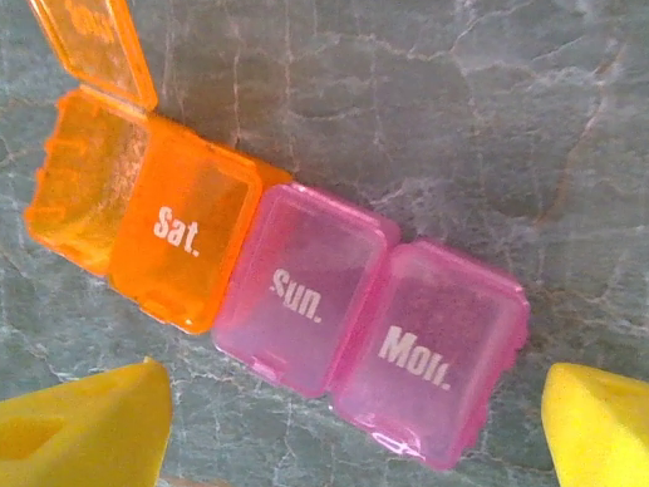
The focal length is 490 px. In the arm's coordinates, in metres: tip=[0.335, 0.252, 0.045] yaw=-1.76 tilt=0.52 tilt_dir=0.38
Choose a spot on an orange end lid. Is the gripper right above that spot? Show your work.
Orange end lid: at (68, 0)
Spot straight below the gripper: (363, 379)
Gap right in the image ≈ -0.052 m
Gap up in the image ≈ 0.074 m
Image right, in the arm's axes = (cos(yaw), sin(yaw)) = (cos(-1.76), sin(-1.76)) = (-0.188, -0.982)
Image up, in the arm's axes = (-sin(yaw), cos(yaw)) = (0.982, -0.188)
Move = gap right × image right + gap up × image up = -0.052 × (-0.188, -0.982) + 0.074 × (0.982, -0.188) = (0.082, 0.037) m
New position = tip + move = (0.335, 0.252) + (0.082, 0.037) = (0.417, 0.289) m
Distance to move = √(0.082² + 0.037²) = 0.090 m
Lined up (within 0.02 m)? 0.090 ≥ 0.02, so no
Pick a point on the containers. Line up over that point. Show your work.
Containers: at (289, 284)
Spot straight below the gripper: (363, 379)
Gap right in the image ≈ -0.016 m
Gap up in the image ≈ 0.018 m
Image right, in the arm's axes = (cos(yaw), sin(yaw)) = (cos(-1.76), sin(-1.76)) = (-0.188, -0.982)
Image up, in the arm's axes = (-sin(yaw), cos(yaw)) = (0.982, -0.188)
Move = gap right × image right + gap up × image up = -0.016 × (-0.188, -0.982) + 0.018 × (0.982, -0.188) = (0.021, 0.012) m
New position = tip + move = (0.335, 0.252) + (0.021, 0.012) = (0.356, 0.264) m
Distance to move = √(0.021² + 0.012²) = 0.024 m
Lined up to begin with (within 0.02 m)? 0.024 ≥ 0.02, so no
